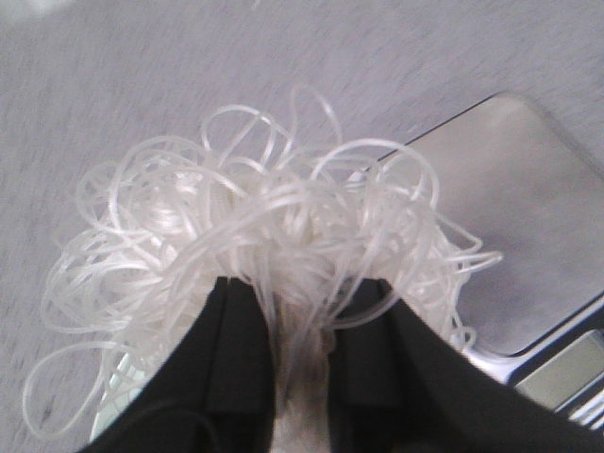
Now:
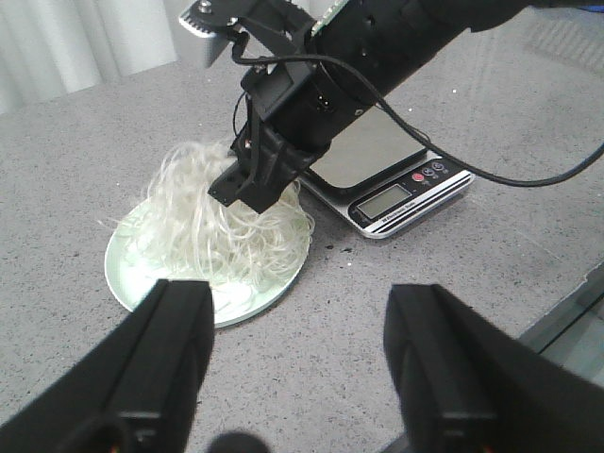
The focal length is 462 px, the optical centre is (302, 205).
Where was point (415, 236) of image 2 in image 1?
out of view
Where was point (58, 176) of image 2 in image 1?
[9, 233]
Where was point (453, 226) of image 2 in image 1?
out of view
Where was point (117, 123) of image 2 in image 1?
[97, 115]
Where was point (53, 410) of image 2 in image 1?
on the gripper
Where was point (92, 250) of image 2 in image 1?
[62, 414]
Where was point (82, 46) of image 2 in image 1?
out of view
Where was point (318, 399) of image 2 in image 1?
out of view
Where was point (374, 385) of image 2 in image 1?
out of view
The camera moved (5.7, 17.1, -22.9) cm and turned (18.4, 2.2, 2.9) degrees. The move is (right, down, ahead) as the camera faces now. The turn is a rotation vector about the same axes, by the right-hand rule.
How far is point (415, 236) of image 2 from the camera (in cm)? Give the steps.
In image 1: out of view, so can't triangulate
Depth ≈ 44.1 cm
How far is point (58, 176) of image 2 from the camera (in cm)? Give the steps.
In image 1: (9, 233)
Lens distortion: small
Corrected for the turn = (9, 233) rotated by (-18.4, -2.2, -2.9) degrees = (-36, 411)
Disparity in y = 411 - 176 = 235 px
Pixels from centre = 411 - 205 = 206 px
Depth = (focal length * move down - pixels from centre * move ahead) / disparity = (462 * 17.1 - 206 * (-22.9)) / 235 = (7900.2 - (-4717.4)) / 235 = 12617.6 / 235 = 53.7 cm
